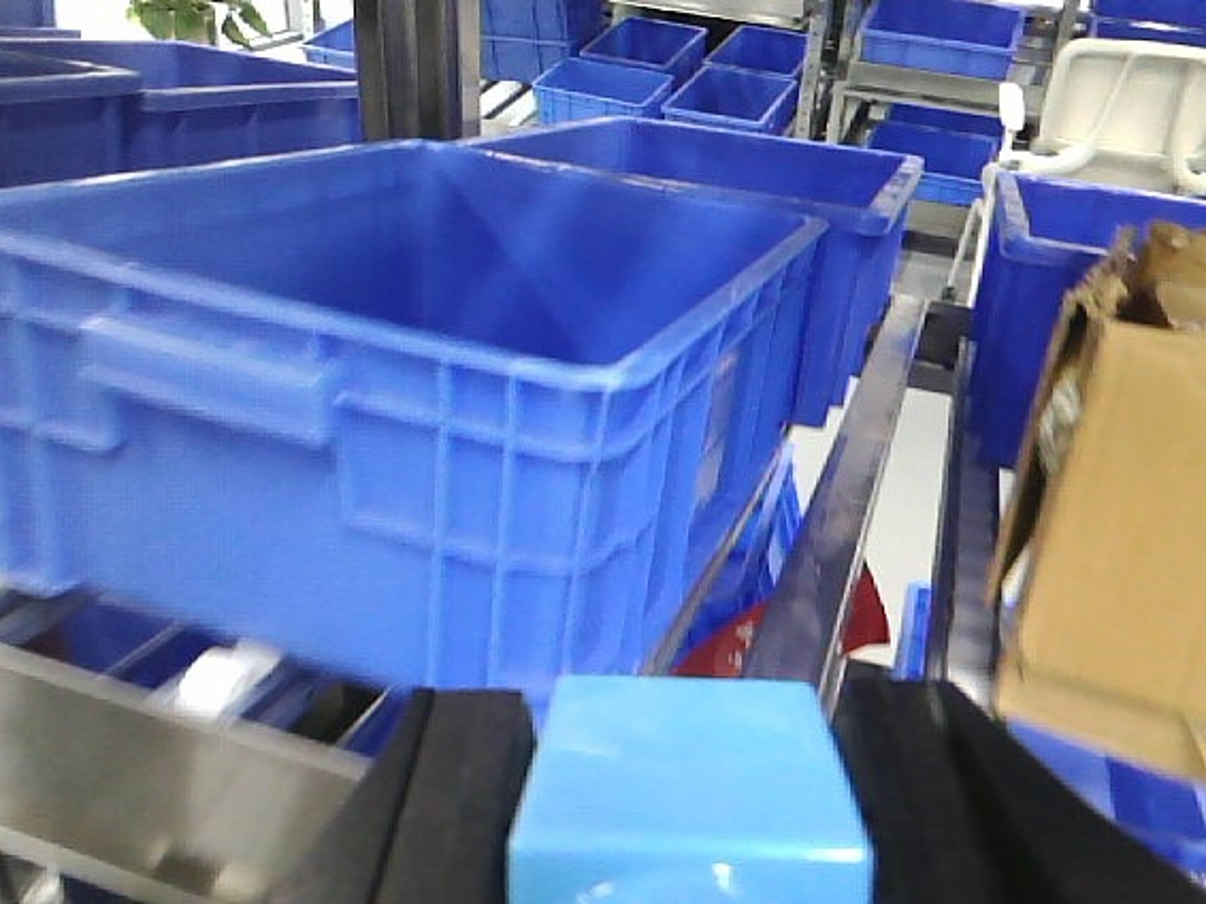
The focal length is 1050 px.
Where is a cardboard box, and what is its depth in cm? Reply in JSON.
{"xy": [1185, 538], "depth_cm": 42.6}
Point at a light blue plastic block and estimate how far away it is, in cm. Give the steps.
Location: (689, 853)
Endpoints: (510, 846), (870, 852)
Apparent size = √((870 - 510)² + (852 - 846)²) = 360 px
True size ≈ 3.0 cm
Distance = focal length × true size / apparent size = 1050 × 3.0 / 360 = 8.8 cm
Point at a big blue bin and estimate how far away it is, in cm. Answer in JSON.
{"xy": [371, 427], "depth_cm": 38.7}
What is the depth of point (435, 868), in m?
0.09
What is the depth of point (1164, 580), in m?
0.43
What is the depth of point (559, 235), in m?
0.78
